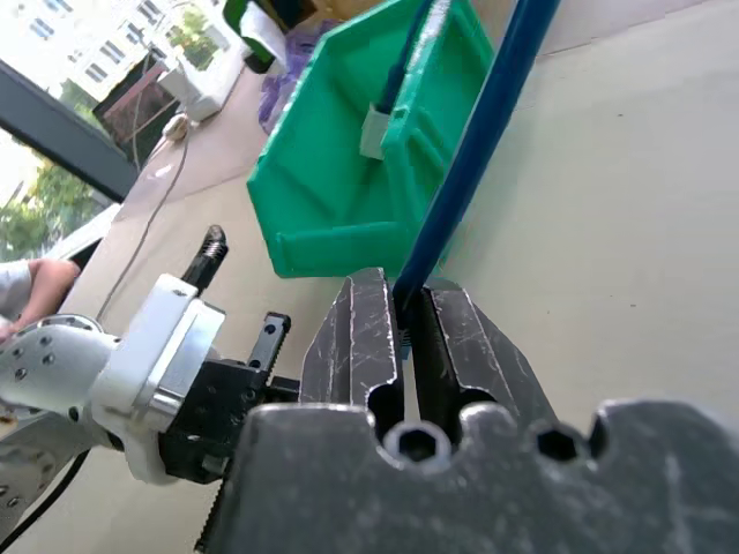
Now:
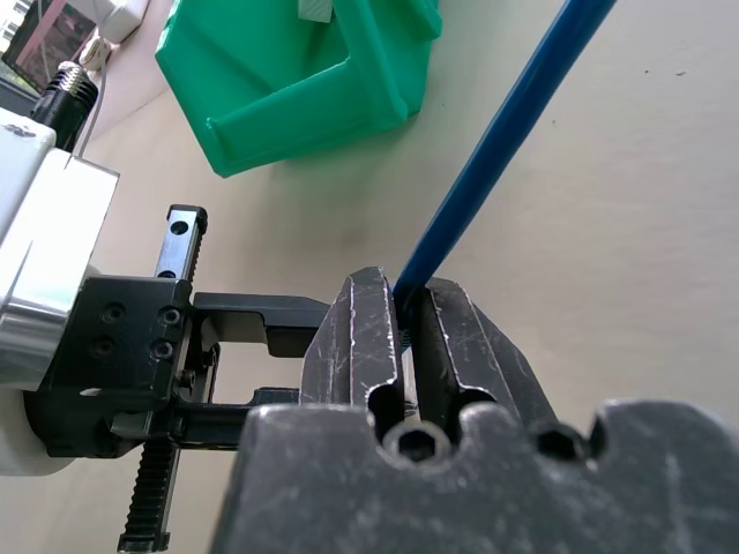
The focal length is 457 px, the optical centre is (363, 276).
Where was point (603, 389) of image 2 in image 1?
hidden
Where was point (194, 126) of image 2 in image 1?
[267, 238]
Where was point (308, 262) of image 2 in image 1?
hidden
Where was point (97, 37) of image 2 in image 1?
[181, 115]
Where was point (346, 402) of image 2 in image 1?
on the gripper
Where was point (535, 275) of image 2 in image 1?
hidden
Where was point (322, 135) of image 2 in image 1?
[366, 265]
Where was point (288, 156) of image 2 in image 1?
[337, 273]
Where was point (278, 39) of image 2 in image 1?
[340, 172]
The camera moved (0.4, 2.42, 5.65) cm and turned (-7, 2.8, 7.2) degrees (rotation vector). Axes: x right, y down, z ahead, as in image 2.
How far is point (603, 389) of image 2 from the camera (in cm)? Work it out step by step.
Match in image 1: hidden, so can't triangulate
Estimated depth ~ 11.3 cm
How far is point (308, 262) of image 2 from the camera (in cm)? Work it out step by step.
Match in image 1: hidden, so can't triangulate
Estimated depth ~ 20.8 cm
